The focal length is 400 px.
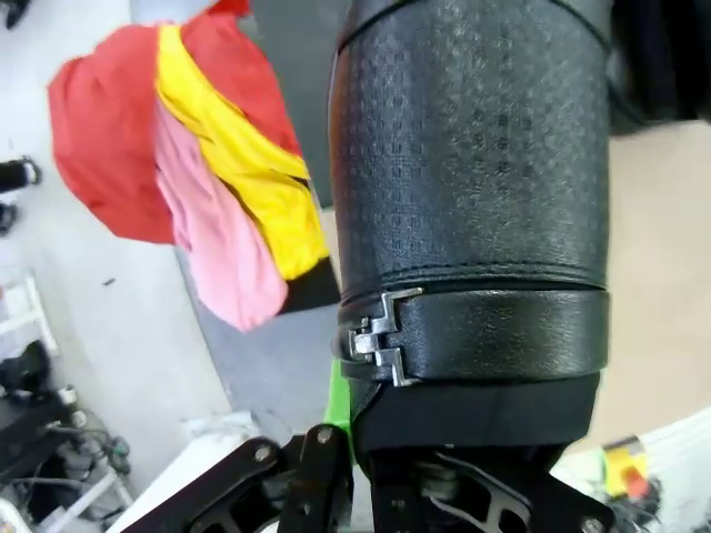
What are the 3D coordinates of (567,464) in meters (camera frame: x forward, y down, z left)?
(0.564, 0.324, -0.355)

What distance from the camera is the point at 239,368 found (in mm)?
1553

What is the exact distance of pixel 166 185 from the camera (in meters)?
0.721

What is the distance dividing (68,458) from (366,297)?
9.564 feet

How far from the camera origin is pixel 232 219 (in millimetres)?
859

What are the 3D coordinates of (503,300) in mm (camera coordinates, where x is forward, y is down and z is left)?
(79, 6, -30)

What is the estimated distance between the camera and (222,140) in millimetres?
680

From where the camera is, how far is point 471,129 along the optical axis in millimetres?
79

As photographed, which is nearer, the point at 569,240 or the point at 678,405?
the point at 569,240

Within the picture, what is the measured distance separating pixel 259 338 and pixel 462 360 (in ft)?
4.895

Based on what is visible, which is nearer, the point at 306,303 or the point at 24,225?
the point at 306,303

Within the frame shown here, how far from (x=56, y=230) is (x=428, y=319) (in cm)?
222.4

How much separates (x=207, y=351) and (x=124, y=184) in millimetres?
1044

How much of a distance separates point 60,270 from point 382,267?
2.231m

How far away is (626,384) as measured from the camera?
0.401 meters

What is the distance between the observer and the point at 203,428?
1660 mm

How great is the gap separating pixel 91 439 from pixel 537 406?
2.567m

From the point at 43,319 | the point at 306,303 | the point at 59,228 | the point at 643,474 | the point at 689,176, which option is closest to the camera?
the point at 689,176

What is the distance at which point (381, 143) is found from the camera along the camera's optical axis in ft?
0.286

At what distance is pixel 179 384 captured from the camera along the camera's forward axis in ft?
5.419

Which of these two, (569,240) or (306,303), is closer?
(569,240)

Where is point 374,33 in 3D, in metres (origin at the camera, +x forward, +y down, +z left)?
(0.083, -0.056, -0.004)

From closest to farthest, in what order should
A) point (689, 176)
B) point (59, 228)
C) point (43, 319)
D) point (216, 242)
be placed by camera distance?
point (689, 176), point (216, 242), point (59, 228), point (43, 319)
